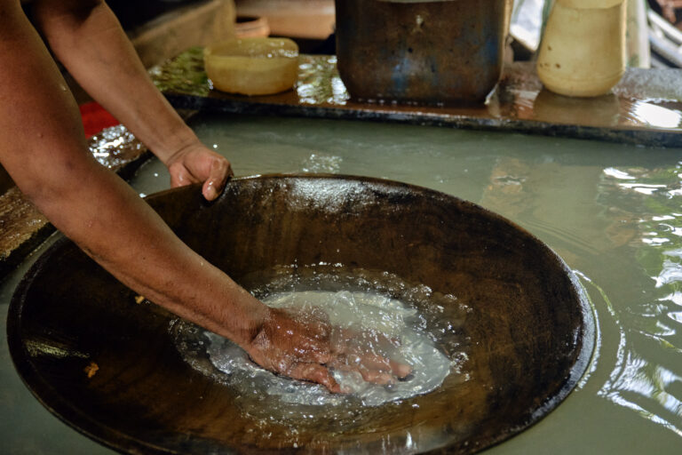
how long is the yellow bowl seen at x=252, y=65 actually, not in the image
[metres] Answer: 0.179 metres.
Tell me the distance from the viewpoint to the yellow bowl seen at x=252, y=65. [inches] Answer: 66.6 inches.
